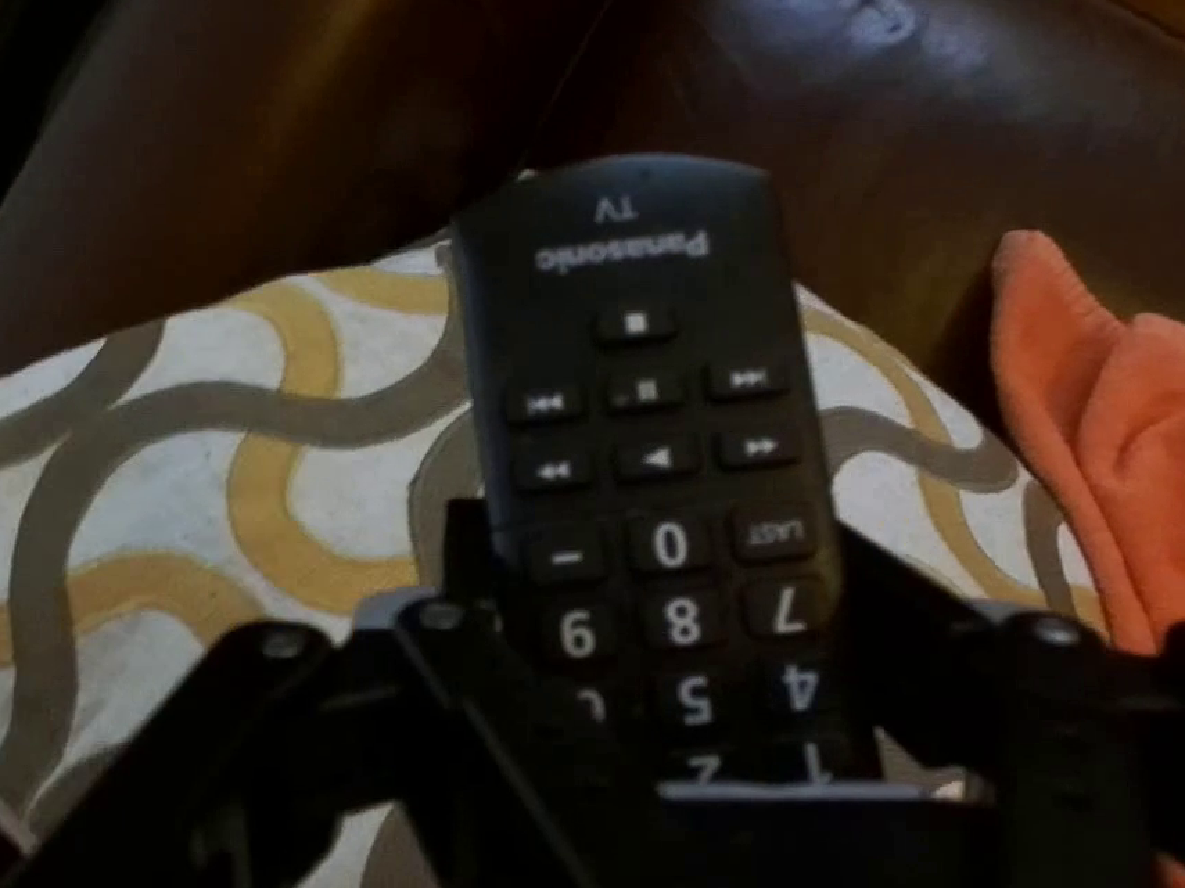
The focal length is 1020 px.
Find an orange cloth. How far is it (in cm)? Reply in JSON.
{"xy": [1170, 431], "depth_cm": 45.9}
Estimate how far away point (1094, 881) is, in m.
0.074
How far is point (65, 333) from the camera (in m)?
0.417
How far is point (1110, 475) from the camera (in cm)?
45.4
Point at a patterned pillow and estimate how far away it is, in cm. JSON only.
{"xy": [191, 482], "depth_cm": 31.7}
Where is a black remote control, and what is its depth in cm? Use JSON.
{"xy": [635, 341], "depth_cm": 14.1}
